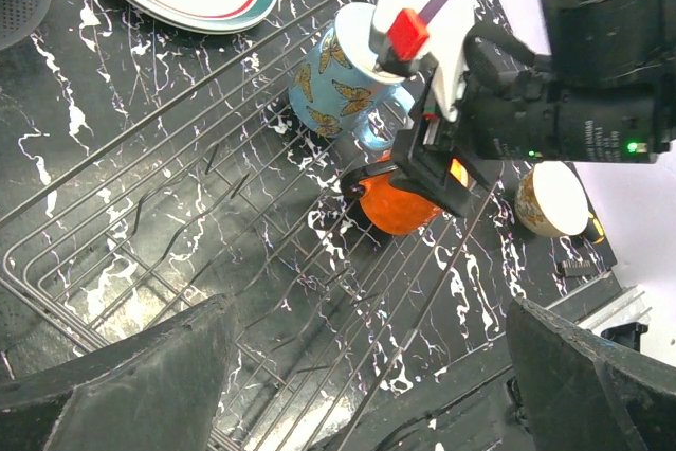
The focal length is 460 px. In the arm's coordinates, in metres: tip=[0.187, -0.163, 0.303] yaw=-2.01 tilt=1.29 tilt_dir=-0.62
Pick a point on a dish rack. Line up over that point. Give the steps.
Dish rack: pixel (199, 212)
Going straight down, the gripper lands at: (186, 377)
Gap right in the image ~ -0.009 m (as if seen from straight overhead; perspective puts the point's pixel right of the landing spot)
Gap up in the image ~ 0.149 m
Image right, in the arm's axes = (cos(yaw), sin(yaw)) = (cos(-2.01), sin(-2.01)) = (-0.425, -0.905)
Image up, in the arm's axes = (-sin(yaw), cos(yaw)) = (0.905, -0.425)
Move = gap right * image right + gap up * image up = -0.009 * (-0.425, -0.905) + 0.149 * (0.905, -0.425) = (0.139, -0.055) m
Goal = tip + move = (0.187, -0.163) + (0.139, -0.055) = (0.326, -0.218) m
Distance to move = sqrt(0.139**2 + (-0.055)**2) = 0.149 m
Lined up to begin with (within 0.02 m)? 0.149 >= 0.02, so no
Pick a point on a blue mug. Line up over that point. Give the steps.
Blue mug: pixel (340, 87)
Going straight down, the gripper lands at: (186, 377)
Gap right in the image ~ 0.079 m
Gap up in the image ~ 0.256 m
Image right, in the arm's axes = (cos(yaw), sin(yaw)) = (cos(-2.01), sin(-2.01)) = (-0.425, -0.905)
Image up, in the arm's axes = (-sin(yaw), cos(yaw)) = (0.905, -0.425)
Move = gap right * image right + gap up * image up = 0.079 * (-0.425, -0.905) + 0.256 * (0.905, -0.425) = (0.198, -0.180) m
Goal = tip + move = (0.187, -0.163) + (0.198, -0.180) = (0.385, -0.343) m
Distance to move = sqrt(0.198**2 + (-0.180)**2) = 0.268 m
Lined up to begin with (within 0.02 m)? 0.268 >= 0.02, so no
